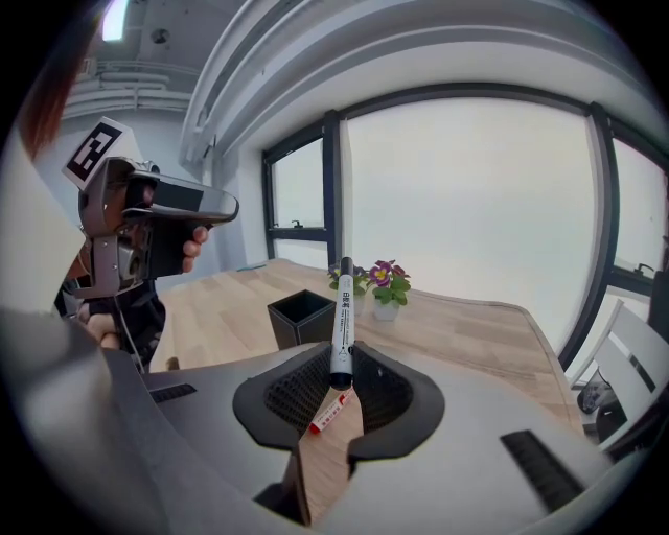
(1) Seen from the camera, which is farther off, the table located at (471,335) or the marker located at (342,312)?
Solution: the table
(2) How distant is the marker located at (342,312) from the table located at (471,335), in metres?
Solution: around 0.373 m
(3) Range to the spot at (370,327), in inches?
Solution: around 14.3 in
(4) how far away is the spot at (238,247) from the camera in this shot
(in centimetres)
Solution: around 150.5 cm
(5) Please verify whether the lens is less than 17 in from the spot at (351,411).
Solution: yes
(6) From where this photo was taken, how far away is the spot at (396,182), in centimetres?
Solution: around 82.1 cm
